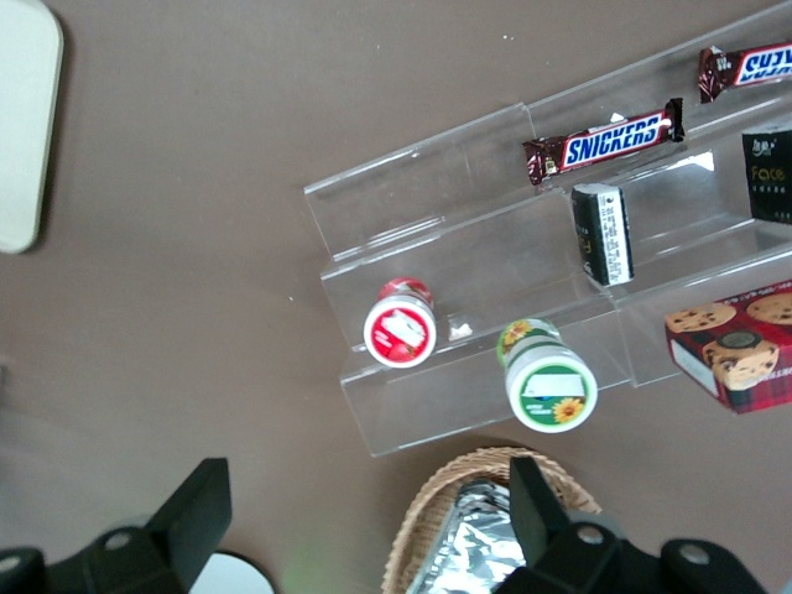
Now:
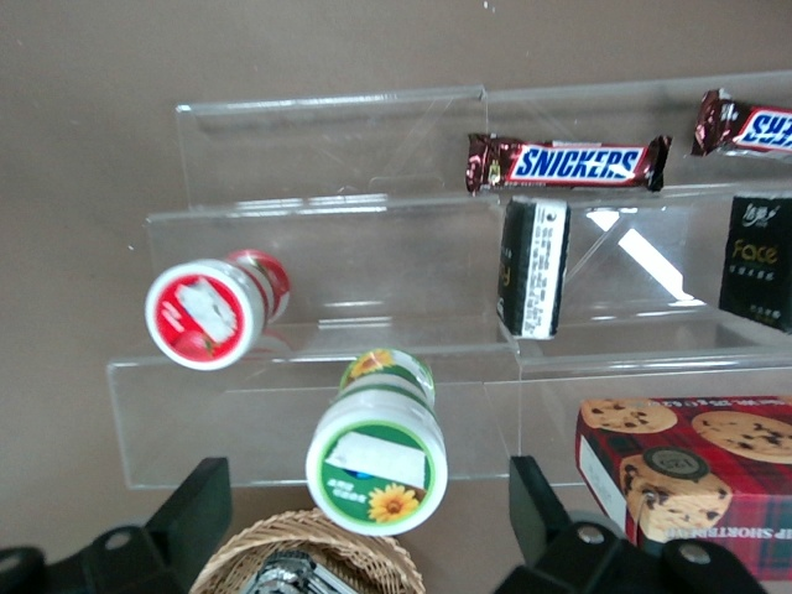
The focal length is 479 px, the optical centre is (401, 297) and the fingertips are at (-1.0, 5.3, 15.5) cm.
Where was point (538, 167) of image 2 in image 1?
[583, 152]
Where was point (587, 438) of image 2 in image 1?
[676, 340]
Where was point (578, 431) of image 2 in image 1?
[668, 337]
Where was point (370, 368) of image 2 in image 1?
[518, 335]
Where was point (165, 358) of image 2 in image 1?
[374, 367]
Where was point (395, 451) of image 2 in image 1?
[562, 378]
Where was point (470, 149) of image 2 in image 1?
[527, 154]
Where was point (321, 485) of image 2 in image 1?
[523, 410]
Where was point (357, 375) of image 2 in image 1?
[512, 342]
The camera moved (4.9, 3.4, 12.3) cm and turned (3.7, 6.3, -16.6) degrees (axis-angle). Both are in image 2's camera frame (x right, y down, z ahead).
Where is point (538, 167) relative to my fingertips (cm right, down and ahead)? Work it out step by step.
Match in image 1: (583, 152)
Lens distortion: small
Without the rotation = (583, 152) rotated by (-3.7, -6.3, 16.6) degrees = (551, 237)
Disparity in y = 237 - 167 = 70 px
Pixels from centre = 237 - 297 = -60 px
Depth = (focal length · move down - pixels from centre · move ahead) / disparity = (479 · 3.4 - (-60) · 12.3) / 70 = (1628.6 - (-738)) / 70 = 2366.6 / 70 = 33.8 cm
Right of the camera = (x - centre x) · depth / focal length = (538 - 401) · 33.8 / 479 = 9.7 cm
Down from the camera = (y - centre y) · depth / focal length = (167 - 297) · 33.8 / 479 = -9.2 cm
Offset = (right, down, depth) - fingertips = (9.7, -9.2, 33.8) - (-1.0, 5.3, 15.5) = (10.7, -14.5, 18.3) cm
Would the fingertips close on that exact spot? no
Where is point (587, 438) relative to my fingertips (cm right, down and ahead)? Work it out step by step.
Match in image 1: (676, 340)
Lens distortion: small
Without the rotation = (676, 340) rotated by (-3.7, -6.3, 16.6) degrees = (587, 435)
Disparity in y = 435 - 438 = -3 px, too small to triangulate
Estimated depth ≈ 24.4 cm
Right of the camera = (x - centre x) · depth / focal length = (587 - 401) · 24.4 / 479 = 9.5 cm
Down from the camera = (y - centre y) · depth / focal length = (438 - 297) · 24.4 / 479 = 7.2 cm
Offset = (right, down, depth) - fingertips = (9.5, 7.2, 24.4) - (-1.0, 5.3, 15.5) = (10.5, 1.9, 8.9) cm
Would the fingertips close on that exact spot? no
